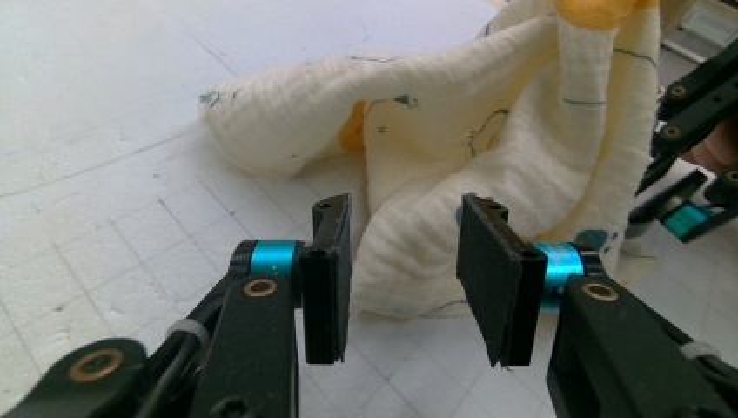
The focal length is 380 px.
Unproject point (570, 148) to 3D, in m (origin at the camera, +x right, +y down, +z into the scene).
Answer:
(0.071, -0.021, 0.134)

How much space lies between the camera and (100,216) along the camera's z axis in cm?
15.2

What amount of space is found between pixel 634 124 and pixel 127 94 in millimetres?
234

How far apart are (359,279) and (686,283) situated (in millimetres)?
195

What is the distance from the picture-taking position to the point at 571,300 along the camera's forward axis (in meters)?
0.067

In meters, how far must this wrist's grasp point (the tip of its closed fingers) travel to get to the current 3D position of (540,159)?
0.061

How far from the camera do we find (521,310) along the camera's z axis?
0.239 feet

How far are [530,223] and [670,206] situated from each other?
0.280ft

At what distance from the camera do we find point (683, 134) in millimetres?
175

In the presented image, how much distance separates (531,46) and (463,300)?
106mm

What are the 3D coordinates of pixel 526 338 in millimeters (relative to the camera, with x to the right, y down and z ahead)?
(31, 26, 75)

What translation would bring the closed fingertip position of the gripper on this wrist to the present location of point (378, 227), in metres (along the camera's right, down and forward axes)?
(-0.006, 0.000, 0.031)

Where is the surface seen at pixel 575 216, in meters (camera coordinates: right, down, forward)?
(0.081, 0.003, 0.149)

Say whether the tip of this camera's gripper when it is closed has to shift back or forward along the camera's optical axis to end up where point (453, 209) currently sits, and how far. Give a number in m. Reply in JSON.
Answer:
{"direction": "forward", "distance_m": 0.022}

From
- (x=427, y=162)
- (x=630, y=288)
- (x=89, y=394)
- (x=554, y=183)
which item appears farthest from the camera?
(x=630, y=288)

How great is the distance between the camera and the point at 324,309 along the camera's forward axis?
0.075m

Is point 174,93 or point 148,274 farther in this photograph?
point 174,93

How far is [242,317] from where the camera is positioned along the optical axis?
0.200 feet

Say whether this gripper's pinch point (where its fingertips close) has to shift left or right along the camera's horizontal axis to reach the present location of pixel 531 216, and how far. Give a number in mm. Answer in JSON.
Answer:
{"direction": "right", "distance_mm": 49}

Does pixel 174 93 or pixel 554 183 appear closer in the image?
pixel 554 183

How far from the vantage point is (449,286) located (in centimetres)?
15.1

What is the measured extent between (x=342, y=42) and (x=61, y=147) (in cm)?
19.5

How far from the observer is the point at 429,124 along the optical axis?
16.8cm

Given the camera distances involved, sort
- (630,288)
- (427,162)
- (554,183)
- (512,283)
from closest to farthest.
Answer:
(512,283)
(554,183)
(427,162)
(630,288)

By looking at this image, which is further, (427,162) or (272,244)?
(427,162)

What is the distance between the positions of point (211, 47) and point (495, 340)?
249mm

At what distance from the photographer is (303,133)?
0.169 metres
